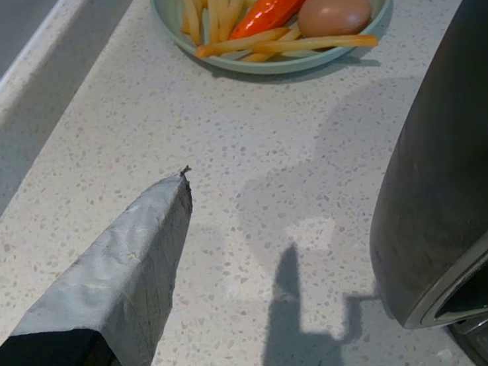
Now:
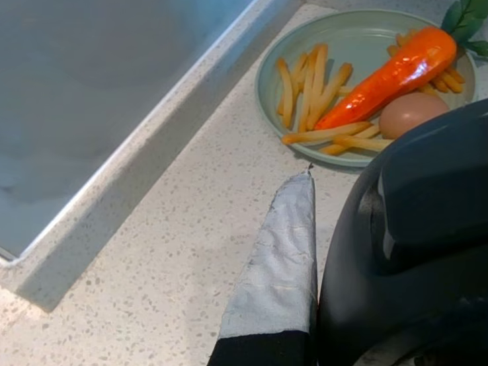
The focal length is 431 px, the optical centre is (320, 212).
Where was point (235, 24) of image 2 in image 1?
out of view
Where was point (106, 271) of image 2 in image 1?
[15, 235]
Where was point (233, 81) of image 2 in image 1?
[122, 5]
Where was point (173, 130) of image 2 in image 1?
[62, 63]
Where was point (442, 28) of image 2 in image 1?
out of view
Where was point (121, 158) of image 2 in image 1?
[3, 99]
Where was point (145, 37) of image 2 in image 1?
out of view
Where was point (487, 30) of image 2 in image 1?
out of view
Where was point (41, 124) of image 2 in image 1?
out of view
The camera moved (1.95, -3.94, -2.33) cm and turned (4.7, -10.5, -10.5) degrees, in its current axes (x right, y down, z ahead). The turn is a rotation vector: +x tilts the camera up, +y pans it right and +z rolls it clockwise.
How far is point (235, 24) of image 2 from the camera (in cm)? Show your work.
In image 1: out of view, so can't triangulate
Estimated depth ≈ 42.8 cm
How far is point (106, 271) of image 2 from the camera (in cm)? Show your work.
In image 1: (15, 235)
Lens distortion: small
With the camera's turn undone = (15, 235) rotated by (-4.7, 10.5, 10.5) degrees = (118, 223)
Shift in y = 223 - 271 = -48 px
Pixels from centre = 223 - 212 = 11 px
Depth = (focal length * move down - pixels from centre * move ahead) / shift = (431 * (-3.94) - 11 * (-2.33)) / (-48) = (-1698.14 - (-25.63)) / (-48) = -1672.51 / (-48) = 34.8 cm
